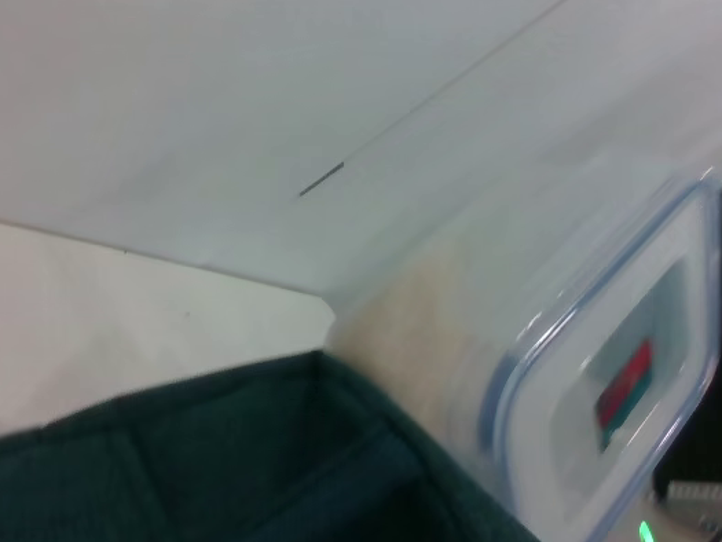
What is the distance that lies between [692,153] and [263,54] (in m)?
0.84

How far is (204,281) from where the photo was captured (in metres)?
0.66

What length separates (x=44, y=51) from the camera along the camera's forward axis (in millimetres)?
366

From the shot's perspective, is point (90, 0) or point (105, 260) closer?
point (90, 0)

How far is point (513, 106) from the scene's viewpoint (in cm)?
68.8

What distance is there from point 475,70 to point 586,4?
88 mm

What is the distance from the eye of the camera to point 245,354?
2.132 ft

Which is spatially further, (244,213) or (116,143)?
(244,213)

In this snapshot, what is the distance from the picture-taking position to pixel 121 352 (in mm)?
497

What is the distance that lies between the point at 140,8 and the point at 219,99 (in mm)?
98

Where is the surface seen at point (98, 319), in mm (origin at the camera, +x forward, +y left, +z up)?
(496, 156, -29)

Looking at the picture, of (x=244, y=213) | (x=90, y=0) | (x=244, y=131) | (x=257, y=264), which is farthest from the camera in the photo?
(x=257, y=264)

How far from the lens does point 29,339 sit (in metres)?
0.43

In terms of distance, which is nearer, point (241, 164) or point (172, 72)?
point (172, 72)

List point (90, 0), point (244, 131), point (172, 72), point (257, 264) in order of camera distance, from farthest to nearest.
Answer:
point (257, 264) > point (244, 131) > point (172, 72) > point (90, 0)

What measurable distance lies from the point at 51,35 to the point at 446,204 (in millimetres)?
512

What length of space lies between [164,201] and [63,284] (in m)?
0.09

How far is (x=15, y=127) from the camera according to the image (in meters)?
0.40

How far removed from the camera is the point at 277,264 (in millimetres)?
738

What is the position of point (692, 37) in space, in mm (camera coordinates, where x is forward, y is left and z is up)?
(755, -292, 206)

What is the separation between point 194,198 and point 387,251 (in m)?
0.34

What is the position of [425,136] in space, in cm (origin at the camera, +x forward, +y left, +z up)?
(65.3, -5.0, 10.4)

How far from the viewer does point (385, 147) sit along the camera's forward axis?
63.4cm
